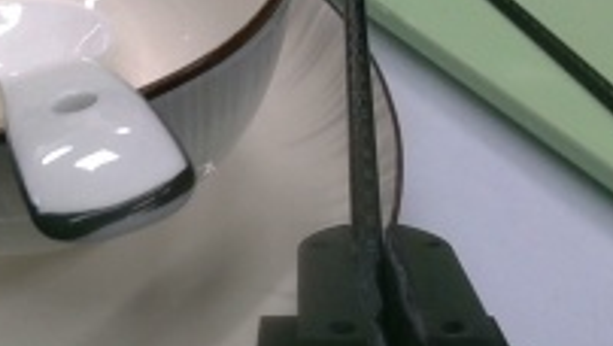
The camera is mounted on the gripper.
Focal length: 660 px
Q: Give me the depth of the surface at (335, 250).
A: 0.097m
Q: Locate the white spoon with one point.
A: (65, 128)
